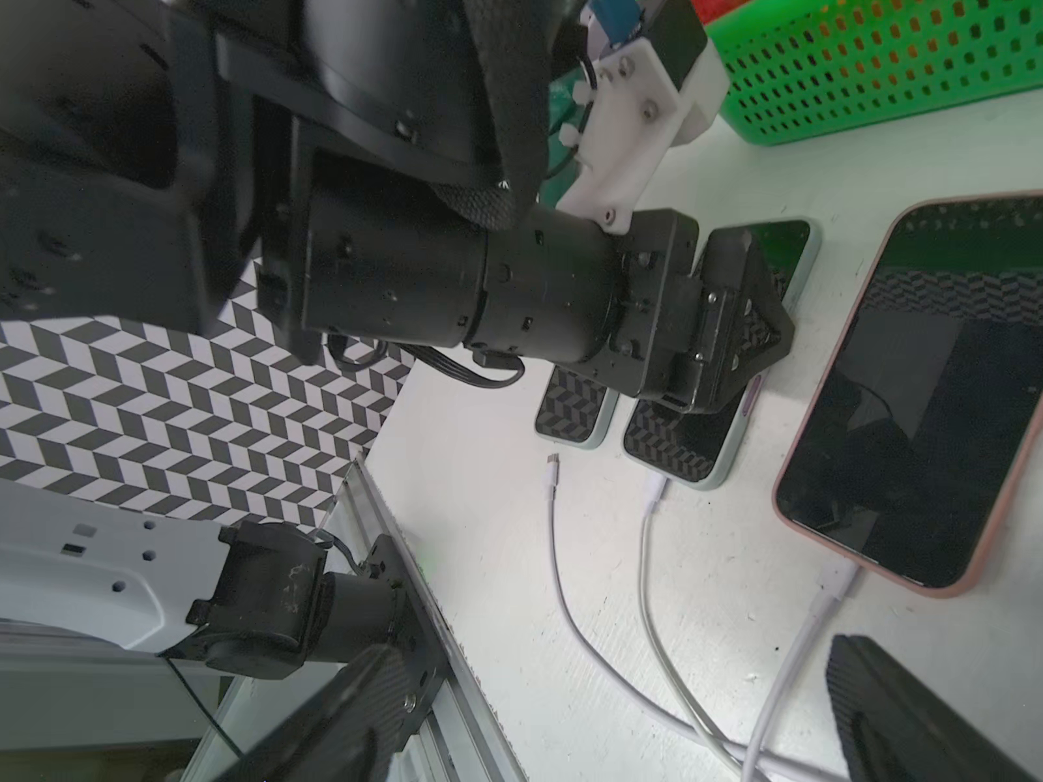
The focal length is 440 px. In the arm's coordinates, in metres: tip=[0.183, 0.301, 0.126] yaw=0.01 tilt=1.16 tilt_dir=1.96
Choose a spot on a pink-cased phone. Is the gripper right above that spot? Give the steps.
Pink-cased phone: pixel (941, 393)
Going straight down, the gripper lands at: (785, 675)
Error right in the image ≈ 0.082 m
Error up in the image ≈ 0.086 m
Image right, in the arm's axes = (cos(yaw), sin(yaw)) = (cos(0.01), sin(0.01)) = (1.000, 0.010)
Image up, in the arm's axes = (-sin(yaw), cos(yaw)) = (-0.010, 1.000)
Move = error right × image right + error up × image up = 0.082 × (1.000, 0.010) + 0.086 × (-0.010, 1.000) = (0.081, 0.087) m
Target = tip + move = (0.183, 0.301) + (0.081, 0.087) = (0.264, 0.388) m
Distance to move = √(0.081² + 0.087²) = 0.119 m
Lined up (within 0.02 m)? 0.119 ≥ 0.02, so no
